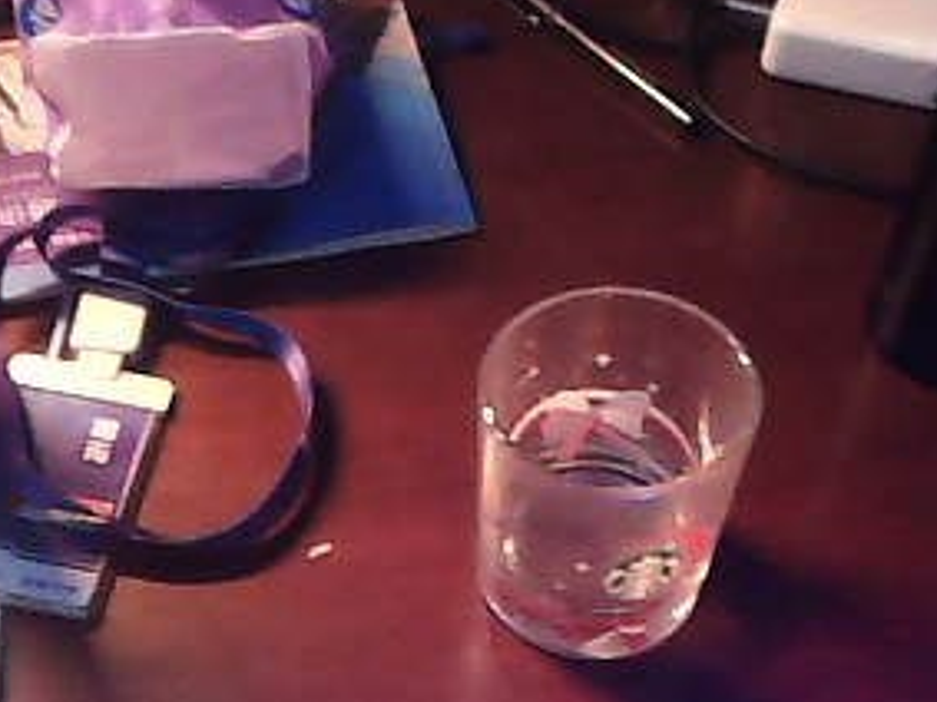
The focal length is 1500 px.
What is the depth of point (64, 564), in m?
0.499
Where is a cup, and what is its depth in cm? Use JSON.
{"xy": [617, 399], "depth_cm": 45.6}
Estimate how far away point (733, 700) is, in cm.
46.9
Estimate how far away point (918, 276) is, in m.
0.512
